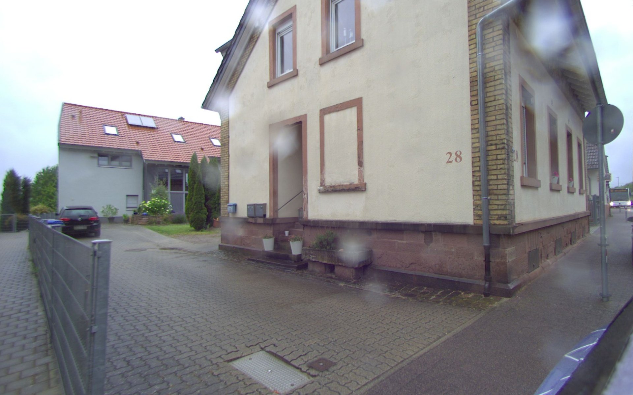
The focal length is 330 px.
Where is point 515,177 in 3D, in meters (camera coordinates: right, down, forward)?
(3.44, -0.26, 5.54)

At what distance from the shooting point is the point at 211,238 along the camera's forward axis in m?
15.7

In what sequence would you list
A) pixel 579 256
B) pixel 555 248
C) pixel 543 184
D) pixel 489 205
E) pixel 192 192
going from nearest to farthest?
pixel 489 205, pixel 543 184, pixel 555 248, pixel 579 256, pixel 192 192

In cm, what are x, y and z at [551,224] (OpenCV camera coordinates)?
(551, 70, 755)

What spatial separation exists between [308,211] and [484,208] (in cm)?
430

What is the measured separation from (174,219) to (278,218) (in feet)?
53.1

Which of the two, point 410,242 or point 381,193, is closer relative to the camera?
point 410,242

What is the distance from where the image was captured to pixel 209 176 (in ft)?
63.9

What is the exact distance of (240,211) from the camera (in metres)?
11.0

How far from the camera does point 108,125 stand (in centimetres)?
2800

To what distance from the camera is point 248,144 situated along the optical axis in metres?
10.7

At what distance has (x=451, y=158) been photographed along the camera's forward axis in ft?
19.7

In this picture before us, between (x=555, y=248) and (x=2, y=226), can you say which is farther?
(x=2, y=226)

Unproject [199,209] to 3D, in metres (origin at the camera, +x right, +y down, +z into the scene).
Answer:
(-6.36, 0.88, 18.44)

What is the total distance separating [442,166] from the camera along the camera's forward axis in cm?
612

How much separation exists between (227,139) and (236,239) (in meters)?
3.39

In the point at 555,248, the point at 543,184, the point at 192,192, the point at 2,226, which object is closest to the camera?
the point at 543,184

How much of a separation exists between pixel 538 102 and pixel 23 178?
37342mm

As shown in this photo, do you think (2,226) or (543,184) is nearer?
(543,184)

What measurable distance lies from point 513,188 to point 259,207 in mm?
6789

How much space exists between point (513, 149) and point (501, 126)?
0.47 metres

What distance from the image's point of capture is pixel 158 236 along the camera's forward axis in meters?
16.6

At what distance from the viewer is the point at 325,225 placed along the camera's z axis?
8.10 metres
